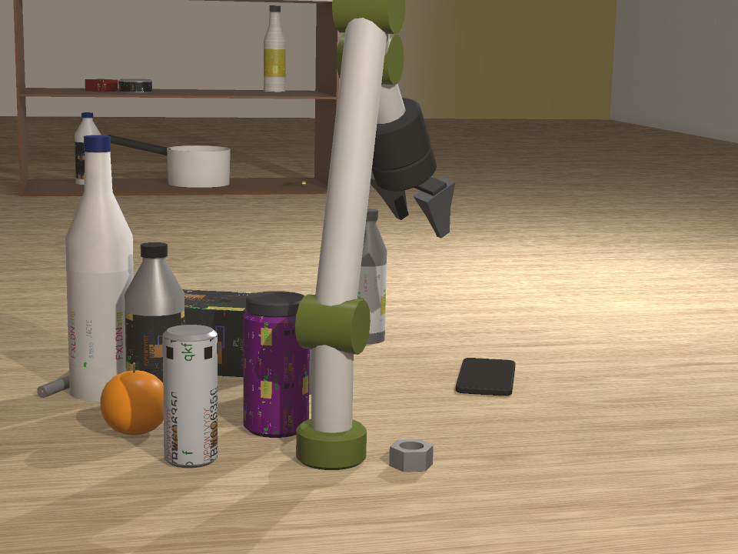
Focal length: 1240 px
Distance, point [8, 238] to the can seen at [190, 395]? Answer in a sentence.
The 3D distance between point [8, 238] and the can seen at [190, 395] comes to 140 centimeters.
Say the depth of point [226, 238]. Answer in a sentence.
The distance between the camera and point [226, 238] comes out to 253 centimeters.
the depth at point [716, 281]? Answer in a sentence.
Along the camera's viewing axis, point [716, 281] is 220 centimeters out.
Check whether the distance from the camera to the bottle seen at [97, 278] exceeds 300 centimeters. (yes/no)
No
How far into the scene is point [66, 451], counting from the camera? Answer in a sentence.
The distance from the camera to point [66, 451] is 126 centimeters.
Check: the battery seen at [53, 387] nearer than 100 centimeters to camera? (yes/no)
No
Is the nut seen at [410, 455] at less than 50 centimeters from the camera? (yes/no)
No
For the log: distance between the battery seen at [53, 387] and the nut seen at [410, 455]? Answer in a sentence.
The straight-line distance between the battery seen at [53, 387] and the nut seen at [410, 455] is 47 centimeters.
